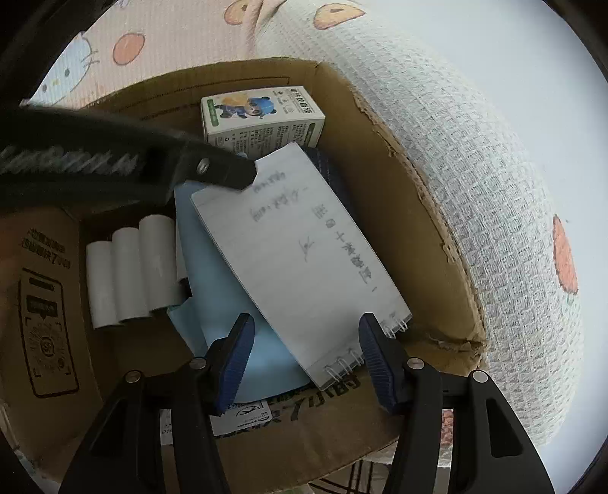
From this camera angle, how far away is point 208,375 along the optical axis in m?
0.071

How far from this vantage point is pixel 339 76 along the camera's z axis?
138 mm

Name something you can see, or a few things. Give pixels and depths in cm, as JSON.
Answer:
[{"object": "white spiral notepad", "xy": [300, 258], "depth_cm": 12.4}, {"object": "cardboard box", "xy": [384, 182], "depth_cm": 13.4}]

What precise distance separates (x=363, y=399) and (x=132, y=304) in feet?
0.733

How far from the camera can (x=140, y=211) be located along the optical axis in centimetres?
21.6

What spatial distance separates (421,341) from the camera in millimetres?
129

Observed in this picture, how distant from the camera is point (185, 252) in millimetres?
133

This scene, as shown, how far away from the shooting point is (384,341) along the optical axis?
0.088m

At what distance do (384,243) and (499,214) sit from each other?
77mm

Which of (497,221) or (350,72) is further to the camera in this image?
(350,72)

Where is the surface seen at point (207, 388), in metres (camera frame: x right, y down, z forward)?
(-0.034, 0.046, 0.066)

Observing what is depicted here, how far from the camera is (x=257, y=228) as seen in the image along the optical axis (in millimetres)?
124

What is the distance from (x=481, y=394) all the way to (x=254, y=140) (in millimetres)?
182

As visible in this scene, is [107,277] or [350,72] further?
[107,277]

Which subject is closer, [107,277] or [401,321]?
[401,321]

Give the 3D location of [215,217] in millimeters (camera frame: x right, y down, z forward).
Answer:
(-50, -21, 124)

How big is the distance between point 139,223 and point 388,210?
252 millimetres

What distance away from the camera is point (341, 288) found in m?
0.124
